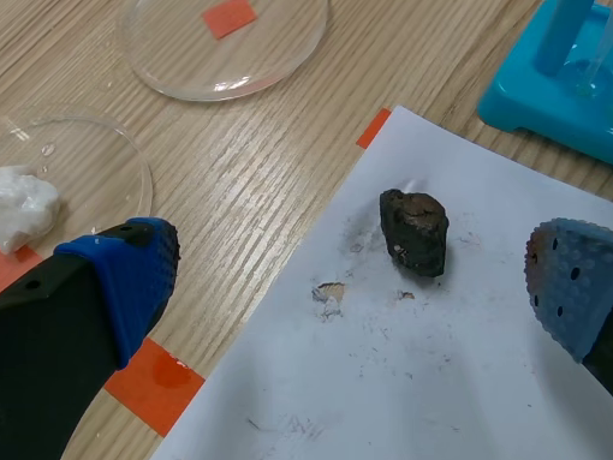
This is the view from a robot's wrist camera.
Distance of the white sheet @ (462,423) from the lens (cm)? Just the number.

12.8

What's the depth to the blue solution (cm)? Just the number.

Not in frame.

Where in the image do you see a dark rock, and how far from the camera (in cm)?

(416,232), 13.4 cm

